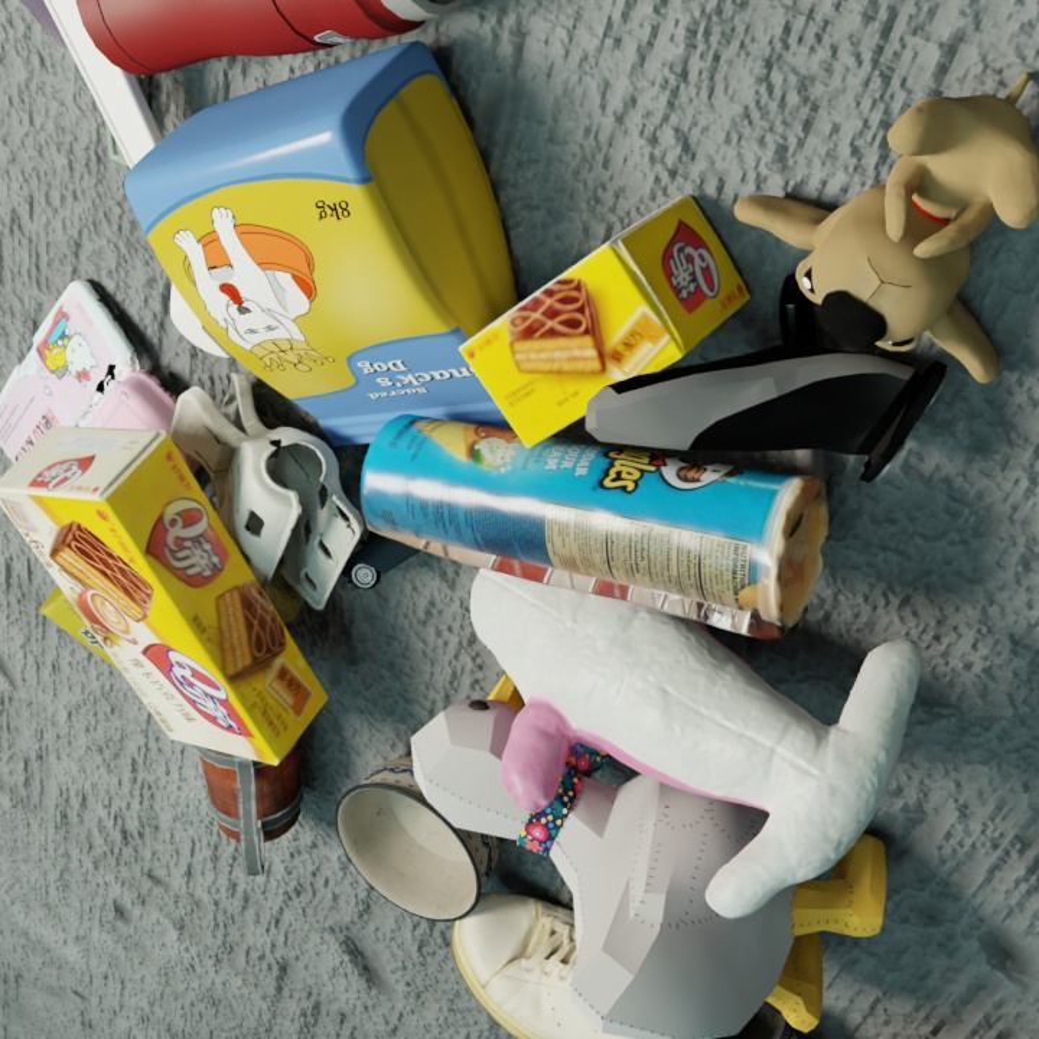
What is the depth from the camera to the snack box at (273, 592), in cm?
92.9
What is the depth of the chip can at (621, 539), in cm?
65.9
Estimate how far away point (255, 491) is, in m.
0.764
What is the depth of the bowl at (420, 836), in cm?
91.2
